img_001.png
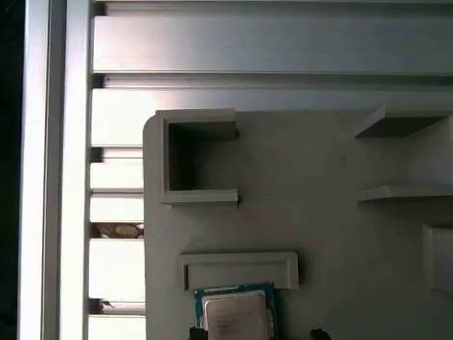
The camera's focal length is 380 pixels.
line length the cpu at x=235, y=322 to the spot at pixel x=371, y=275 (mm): 72
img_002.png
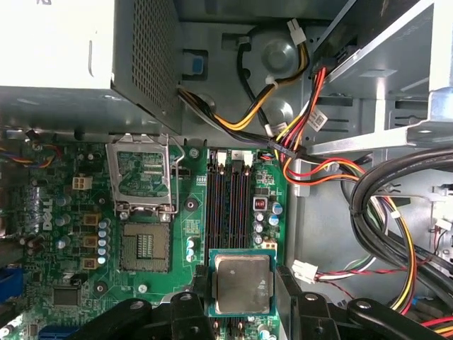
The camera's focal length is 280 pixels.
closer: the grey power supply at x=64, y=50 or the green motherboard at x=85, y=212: grey power supply
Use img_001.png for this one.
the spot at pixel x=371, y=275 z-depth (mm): 186
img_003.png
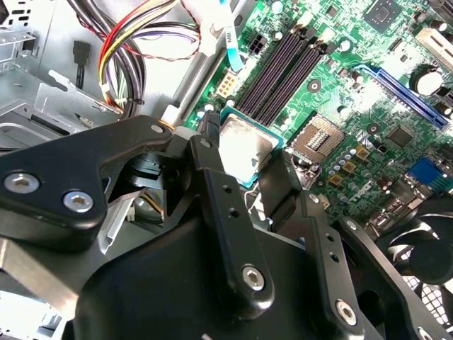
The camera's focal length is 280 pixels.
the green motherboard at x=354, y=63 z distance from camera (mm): 236
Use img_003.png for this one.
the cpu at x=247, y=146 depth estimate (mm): 151
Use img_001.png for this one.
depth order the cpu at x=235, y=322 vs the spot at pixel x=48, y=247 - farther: spot at pixel x=48, y=247
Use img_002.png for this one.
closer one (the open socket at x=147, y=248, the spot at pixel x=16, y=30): spot at pixel x=16, y=30
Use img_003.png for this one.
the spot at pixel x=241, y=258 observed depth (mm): 67
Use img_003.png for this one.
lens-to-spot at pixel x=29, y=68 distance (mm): 248
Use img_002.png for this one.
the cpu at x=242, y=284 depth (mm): 155
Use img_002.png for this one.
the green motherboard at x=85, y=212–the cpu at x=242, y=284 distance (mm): 150
